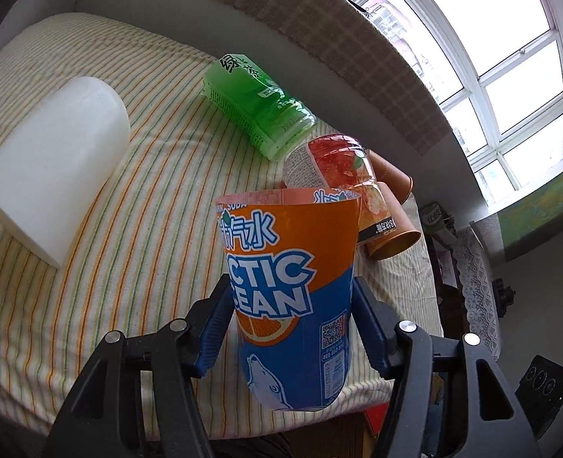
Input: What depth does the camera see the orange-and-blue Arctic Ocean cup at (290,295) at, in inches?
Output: ~3.2 in
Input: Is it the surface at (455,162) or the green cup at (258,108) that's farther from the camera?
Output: the surface at (455,162)
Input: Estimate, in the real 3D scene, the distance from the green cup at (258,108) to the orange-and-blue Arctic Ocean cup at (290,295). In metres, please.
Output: ~0.176 m
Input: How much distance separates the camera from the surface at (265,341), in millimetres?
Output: ~90 mm
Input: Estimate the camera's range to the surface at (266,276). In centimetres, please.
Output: ~8.2 cm
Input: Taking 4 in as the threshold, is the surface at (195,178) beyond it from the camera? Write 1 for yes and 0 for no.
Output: 1
